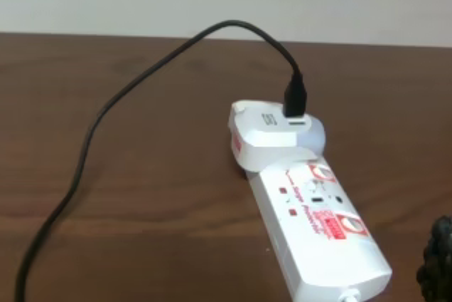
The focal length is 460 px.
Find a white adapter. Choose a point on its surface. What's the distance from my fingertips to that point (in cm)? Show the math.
Where the fingertips would meet: at (182, 270), depth ≈ 9.5 cm
White adapter: at (334, 265), depth ≈ 27.8 cm
Forward = object depth - fingertip depth = 27.8 - 9.5 = 18.3 cm
Right of the fingertips ≈ 9.2 cm
Down from the fingertips ≈ 6.5 cm
Straight-line distance = sqrt(forward^2 + right^2 + down^2) = sqrt(18.3^2 + 9.2^2 + 6.5^2) = 21.5 cm
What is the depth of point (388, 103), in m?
0.52
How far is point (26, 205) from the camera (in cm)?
33.8
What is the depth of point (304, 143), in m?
0.35
